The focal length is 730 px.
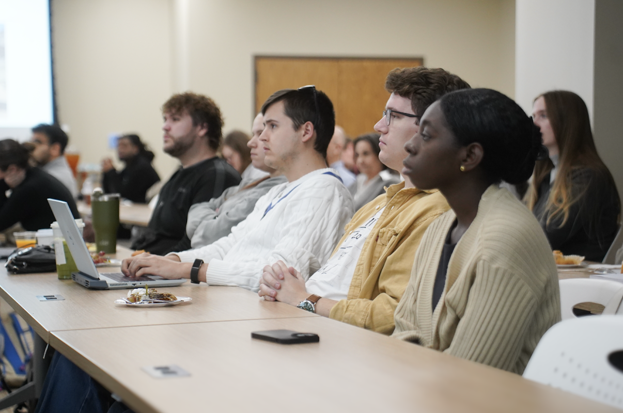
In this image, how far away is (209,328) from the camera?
5.12 ft

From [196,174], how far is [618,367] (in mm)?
2487

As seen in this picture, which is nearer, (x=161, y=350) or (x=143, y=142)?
(x=161, y=350)

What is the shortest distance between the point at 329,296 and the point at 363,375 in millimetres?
874

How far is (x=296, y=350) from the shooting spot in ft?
4.34

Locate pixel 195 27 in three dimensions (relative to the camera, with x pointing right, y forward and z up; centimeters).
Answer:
(-128, 803, 196)

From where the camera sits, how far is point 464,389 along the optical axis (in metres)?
1.05

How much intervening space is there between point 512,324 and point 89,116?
7808mm

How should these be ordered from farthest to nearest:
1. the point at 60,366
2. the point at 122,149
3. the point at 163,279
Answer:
1. the point at 122,149
2. the point at 163,279
3. the point at 60,366

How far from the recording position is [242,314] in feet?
5.70

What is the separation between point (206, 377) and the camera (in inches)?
45.1

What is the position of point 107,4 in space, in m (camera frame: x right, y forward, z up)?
(-2.34, 8.41, 2.32)

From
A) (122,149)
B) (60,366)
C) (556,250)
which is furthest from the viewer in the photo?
(122,149)

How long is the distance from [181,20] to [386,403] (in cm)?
774

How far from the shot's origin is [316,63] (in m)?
8.41

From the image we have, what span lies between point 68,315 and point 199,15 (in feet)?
22.1

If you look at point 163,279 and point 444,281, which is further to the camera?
point 163,279

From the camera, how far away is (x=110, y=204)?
3.05 metres

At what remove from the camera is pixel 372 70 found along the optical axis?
855 cm

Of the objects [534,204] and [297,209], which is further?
[534,204]

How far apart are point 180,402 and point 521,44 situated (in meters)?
3.64

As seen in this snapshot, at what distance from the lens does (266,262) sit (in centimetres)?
232

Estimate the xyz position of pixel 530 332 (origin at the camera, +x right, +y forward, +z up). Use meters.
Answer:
(0.41, 1.38, -0.24)
